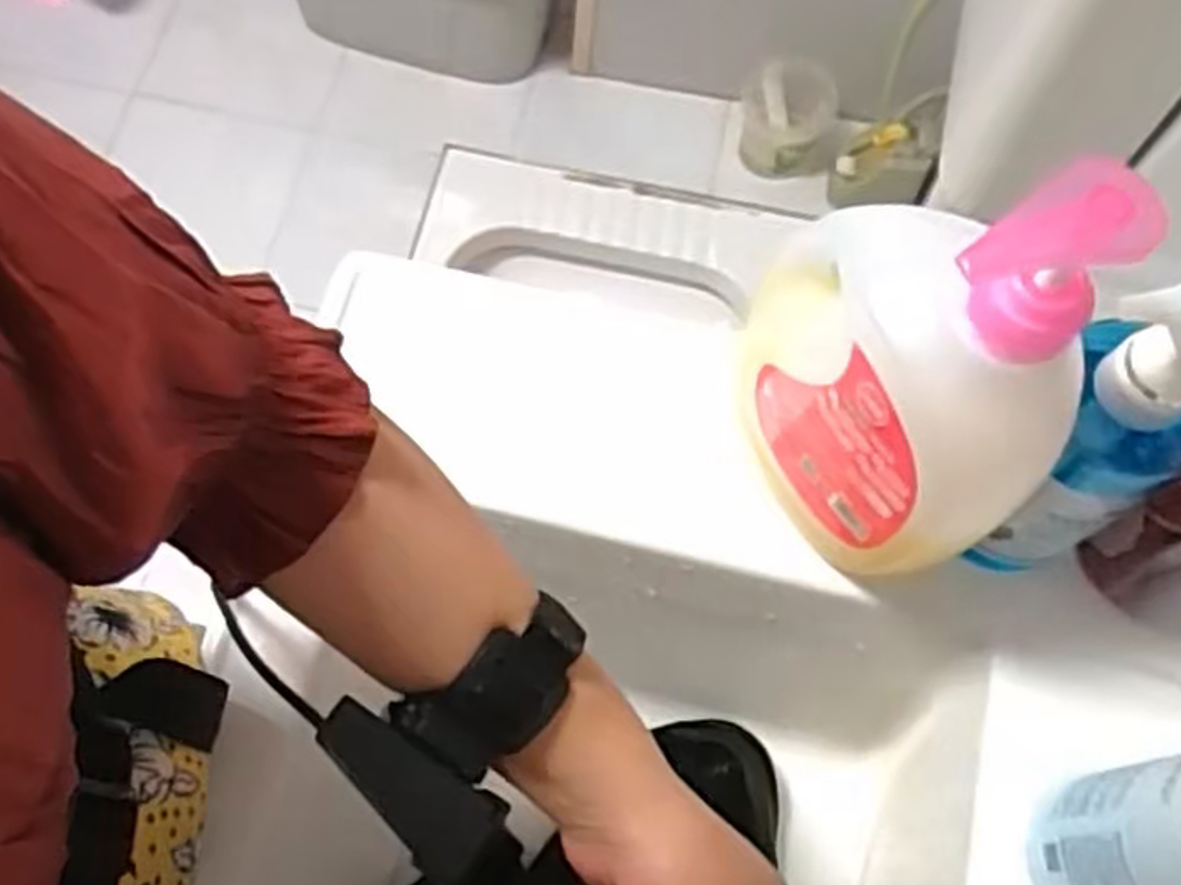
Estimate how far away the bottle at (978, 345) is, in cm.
42.9
